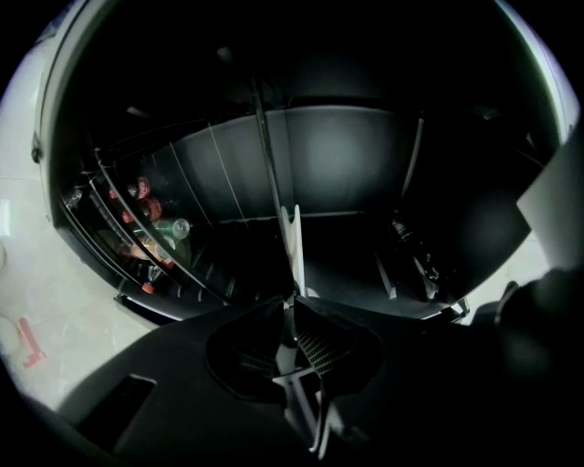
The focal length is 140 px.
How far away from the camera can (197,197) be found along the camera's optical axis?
35.4 cm

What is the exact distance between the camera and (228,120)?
0.227 meters

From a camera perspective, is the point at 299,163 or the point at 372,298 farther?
the point at 299,163

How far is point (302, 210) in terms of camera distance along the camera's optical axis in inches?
15.16

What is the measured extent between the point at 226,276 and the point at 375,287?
0.312 m

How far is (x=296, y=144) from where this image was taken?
265 millimetres

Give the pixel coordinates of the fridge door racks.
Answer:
(147, 214)

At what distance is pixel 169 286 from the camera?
0.876 feet

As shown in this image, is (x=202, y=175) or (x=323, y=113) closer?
(x=323, y=113)

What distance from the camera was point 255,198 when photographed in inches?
14.17

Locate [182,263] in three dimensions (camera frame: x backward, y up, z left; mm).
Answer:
(-147, -41, 139)

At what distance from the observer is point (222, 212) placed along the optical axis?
0.394 meters

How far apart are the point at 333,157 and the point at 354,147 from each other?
52mm

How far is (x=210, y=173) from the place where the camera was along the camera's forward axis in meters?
0.307

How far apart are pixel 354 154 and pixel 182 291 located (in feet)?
1.673

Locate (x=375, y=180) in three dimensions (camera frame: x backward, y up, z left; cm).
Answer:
(-30.8, 13.2, -21.3)

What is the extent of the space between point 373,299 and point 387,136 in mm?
343
